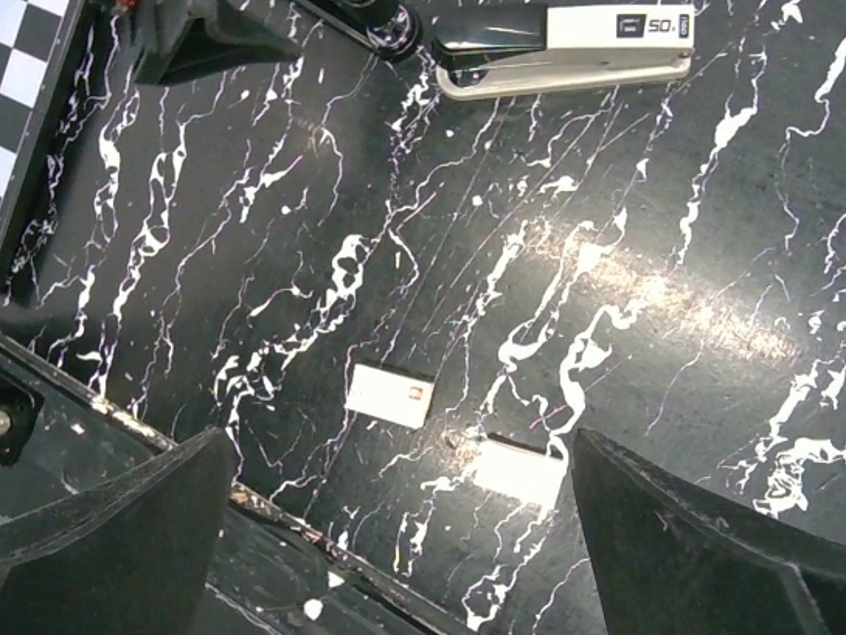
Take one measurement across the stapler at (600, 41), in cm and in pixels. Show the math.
True size ~ 14.3 cm
Edge pixels: (434, 56), (692, 34)
Size in the image = sqrt((692 - 434)**2 + (56 - 34)**2) = 259 px
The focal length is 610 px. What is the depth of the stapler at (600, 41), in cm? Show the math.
Distance = focal length * true size / size in the image = 610 * 14.3 / 259 = 33.7 cm
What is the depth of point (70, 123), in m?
0.477
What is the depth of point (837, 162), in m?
0.345
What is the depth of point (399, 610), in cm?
42.8
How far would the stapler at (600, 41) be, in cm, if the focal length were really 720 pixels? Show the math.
Distance = focal length * true size / size in the image = 720 * 14.3 / 259 = 39.8 cm
